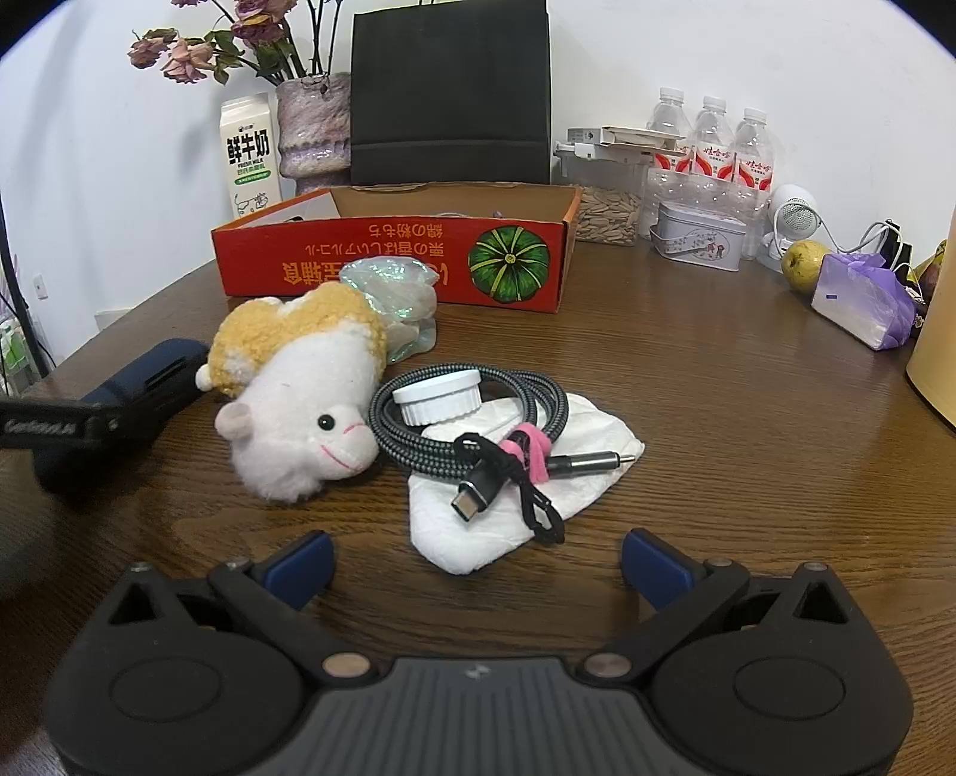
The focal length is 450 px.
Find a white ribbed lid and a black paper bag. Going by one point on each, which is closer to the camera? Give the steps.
White ribbed lid: pixel (440, 397), depth ≈ 19.1 cm
Black paper bag: pixel (449, 90), depth ≈ 41.0 cm
Depths: 19.1 < 41.0
Answer: white ribbed lid
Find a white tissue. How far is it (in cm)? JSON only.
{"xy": [574, 454], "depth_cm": 18.0}
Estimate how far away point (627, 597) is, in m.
0.139
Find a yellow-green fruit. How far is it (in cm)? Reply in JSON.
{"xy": [804, 263], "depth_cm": 37.8}
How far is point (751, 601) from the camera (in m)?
0.075
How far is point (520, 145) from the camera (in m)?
0.434
